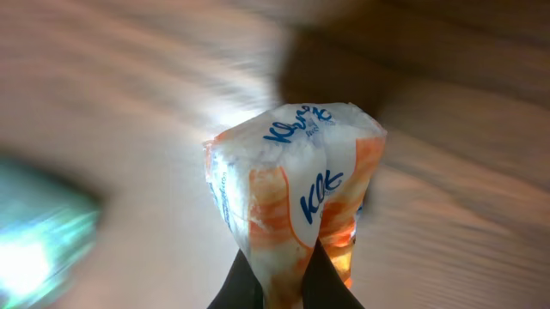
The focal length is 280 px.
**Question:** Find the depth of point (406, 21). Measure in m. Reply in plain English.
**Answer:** Close to 0.080 metres.

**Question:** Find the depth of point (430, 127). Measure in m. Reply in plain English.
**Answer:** Close to 0.095 metres.

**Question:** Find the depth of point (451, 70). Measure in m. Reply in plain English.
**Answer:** Close to 0.085 metres.

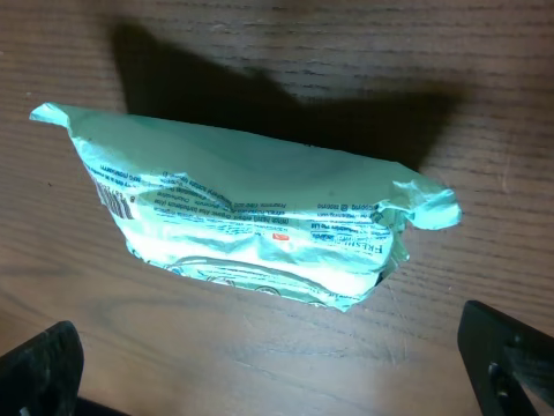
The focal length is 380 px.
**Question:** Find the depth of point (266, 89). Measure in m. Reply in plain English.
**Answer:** Close to 0.123 metres.

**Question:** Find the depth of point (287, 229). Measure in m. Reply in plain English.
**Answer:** Close to 0.109 metres.

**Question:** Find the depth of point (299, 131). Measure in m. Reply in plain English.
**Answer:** Close to 0.129 metres.

